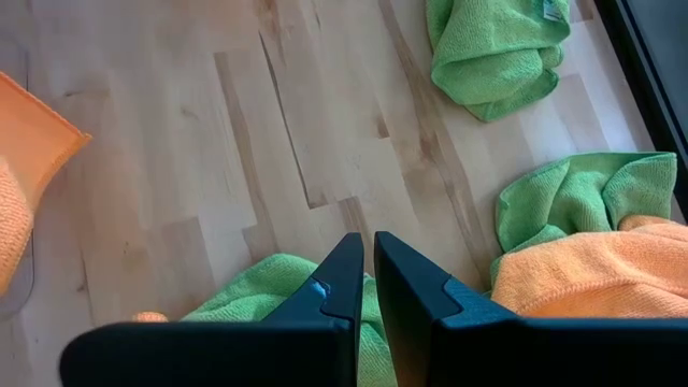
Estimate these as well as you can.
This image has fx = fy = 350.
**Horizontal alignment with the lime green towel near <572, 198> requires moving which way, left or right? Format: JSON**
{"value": "right"}

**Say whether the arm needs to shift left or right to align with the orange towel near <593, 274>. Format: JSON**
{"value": "right"}

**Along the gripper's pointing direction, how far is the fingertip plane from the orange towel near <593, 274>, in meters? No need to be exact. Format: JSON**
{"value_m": 0.12}

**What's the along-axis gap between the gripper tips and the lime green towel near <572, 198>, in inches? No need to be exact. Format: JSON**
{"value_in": 8}

